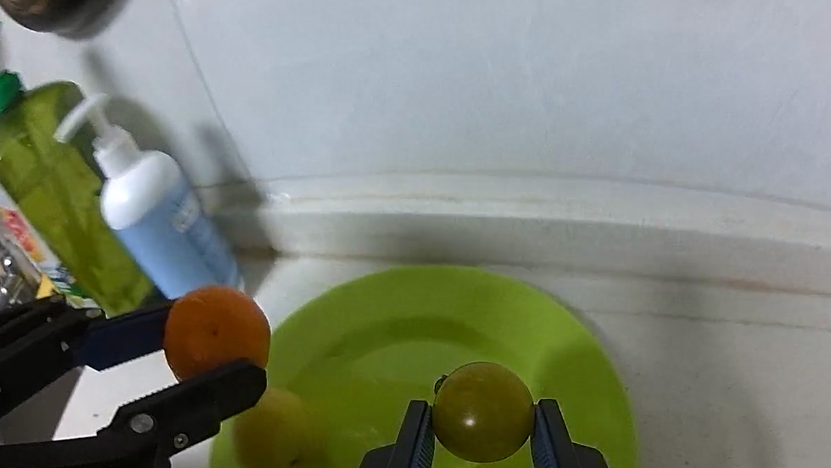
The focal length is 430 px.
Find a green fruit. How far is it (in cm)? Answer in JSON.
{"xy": [481, 406], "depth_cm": 10.8}
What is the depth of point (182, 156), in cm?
26.8
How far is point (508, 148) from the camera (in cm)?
22.8
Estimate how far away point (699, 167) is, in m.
0.208
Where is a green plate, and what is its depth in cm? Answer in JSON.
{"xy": [369, 346], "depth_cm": 24.3}
